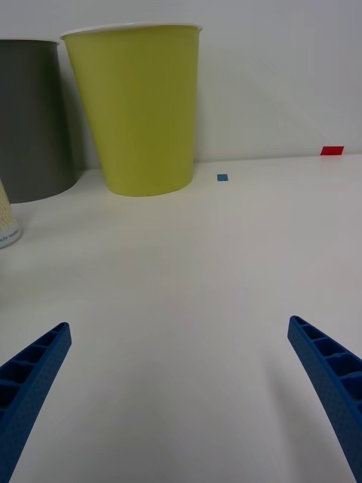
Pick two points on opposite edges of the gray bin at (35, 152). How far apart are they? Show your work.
True size: about 22.8 cm
Edge pixels: (19, 40), (40, 198)
Size in pixels = sqrt((40 - 19)^2 + (198 - 40)^2) = 159 px
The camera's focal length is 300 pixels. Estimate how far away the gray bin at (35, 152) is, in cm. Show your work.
Distance from the camera = focal length * true size / size in pixels = 300 * 22.8 / 159 = 43.0 cm
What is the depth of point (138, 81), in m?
0.388
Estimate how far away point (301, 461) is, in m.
0.155
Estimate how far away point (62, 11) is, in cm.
49.2
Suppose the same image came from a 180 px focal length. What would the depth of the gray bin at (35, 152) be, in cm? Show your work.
Distance from the camera = focal length * true size / size in pixels = 180 * 22.8 / 159 = 25.8 cm
